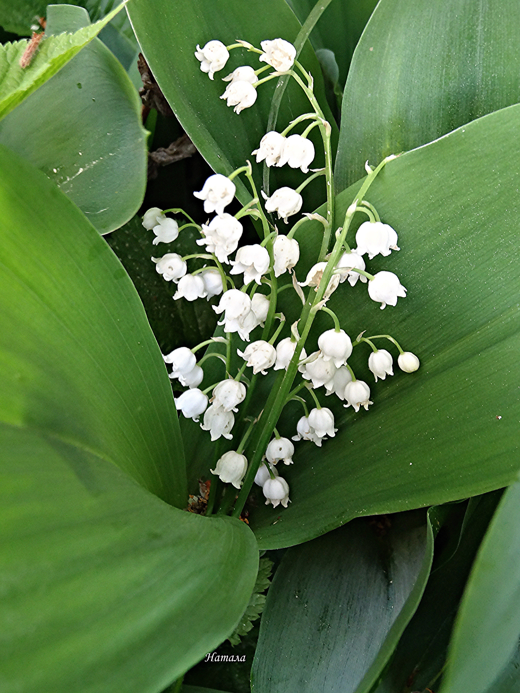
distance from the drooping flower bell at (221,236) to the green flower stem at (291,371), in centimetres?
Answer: Just about 2.8 cm.
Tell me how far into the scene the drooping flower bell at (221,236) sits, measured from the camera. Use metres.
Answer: About 0.134 m from the camera.
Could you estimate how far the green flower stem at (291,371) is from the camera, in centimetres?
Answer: I'd say 13.4 cm.
